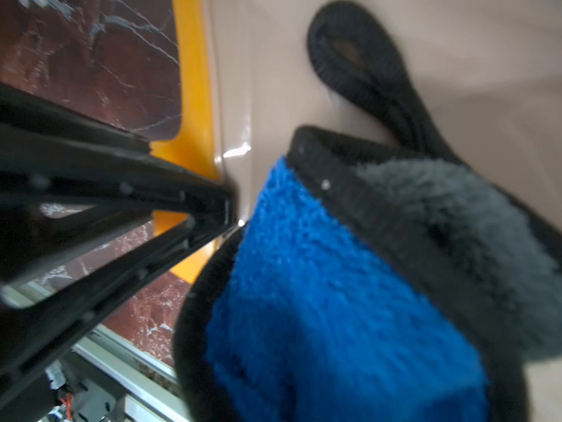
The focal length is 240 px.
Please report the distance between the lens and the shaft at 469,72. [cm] That's 6.7 centimeters.
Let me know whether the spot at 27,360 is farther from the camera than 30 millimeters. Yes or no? Yes.
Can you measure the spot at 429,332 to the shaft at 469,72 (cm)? 6.9 centimeters or so.
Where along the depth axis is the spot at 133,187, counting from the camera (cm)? It's about 6.5 centimeters away.
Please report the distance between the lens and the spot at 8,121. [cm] I'd estimate 7.5 centimeters.
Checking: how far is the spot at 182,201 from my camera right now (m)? 0.075 meters, roughly.
